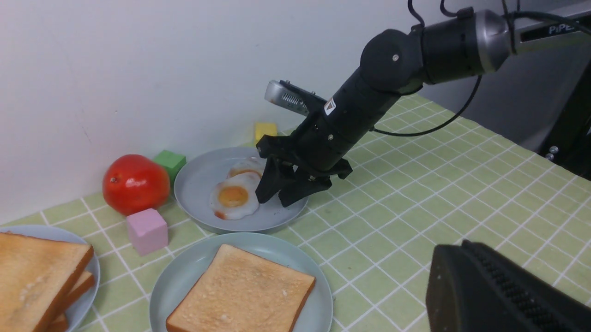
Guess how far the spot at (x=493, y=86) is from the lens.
134.3 cm

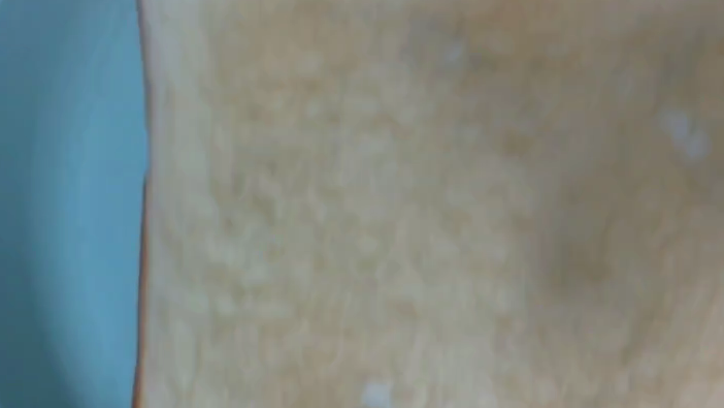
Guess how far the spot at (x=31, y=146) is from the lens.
18.9 cm

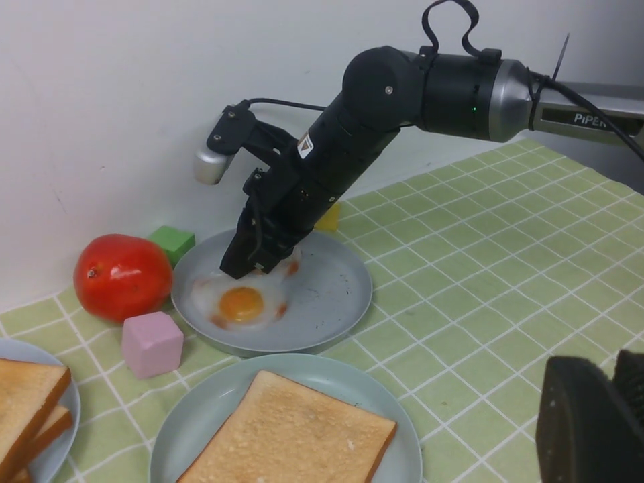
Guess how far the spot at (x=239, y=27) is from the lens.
58.7 cm

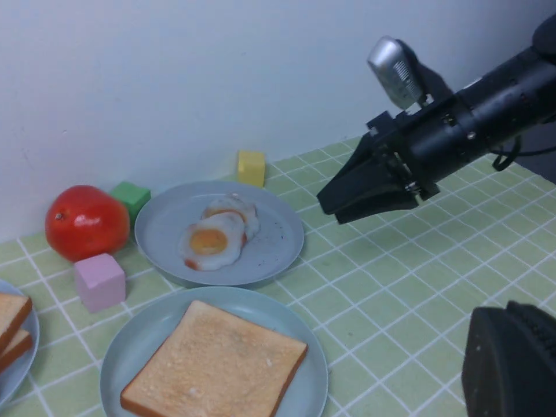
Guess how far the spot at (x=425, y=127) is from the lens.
41.3 cm

